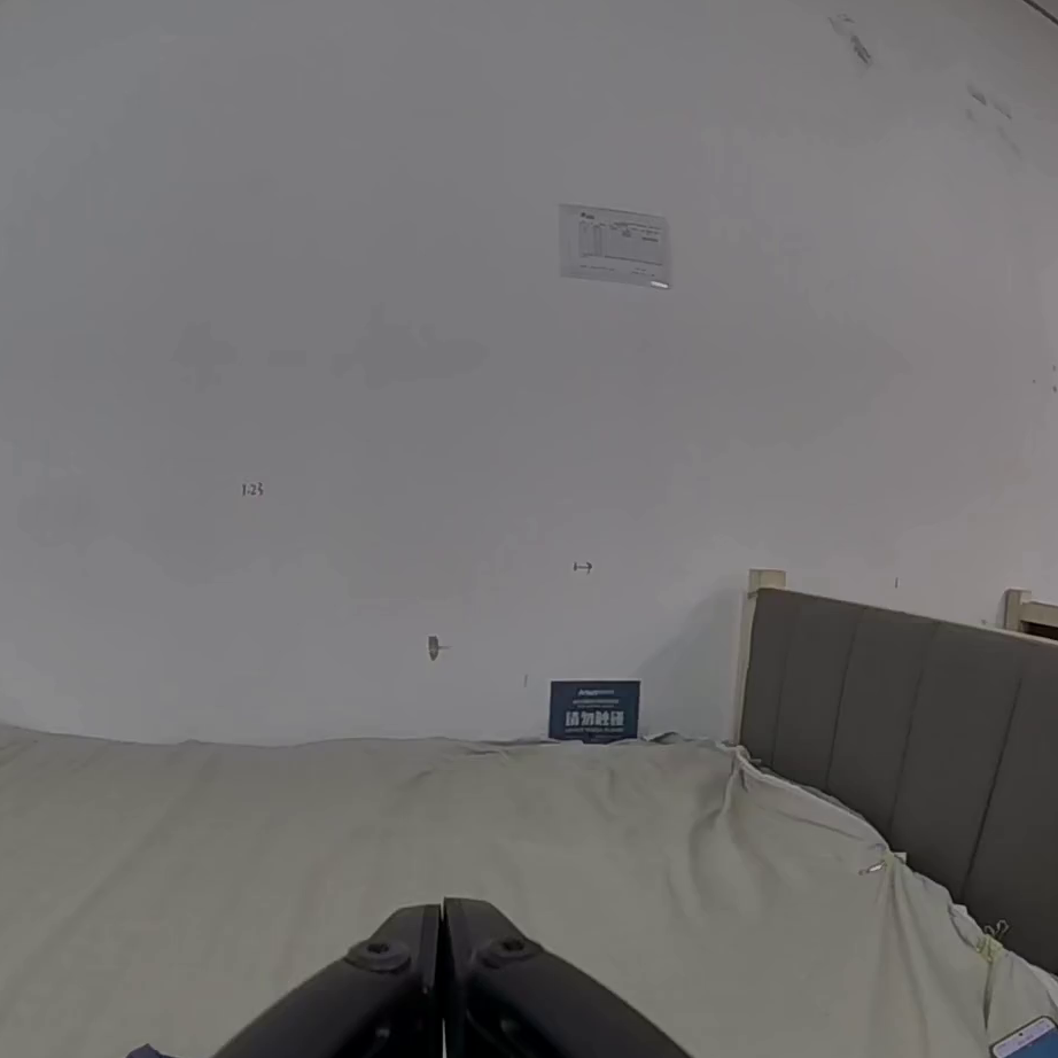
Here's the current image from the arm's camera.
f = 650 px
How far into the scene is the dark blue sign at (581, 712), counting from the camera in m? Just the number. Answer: 1.220
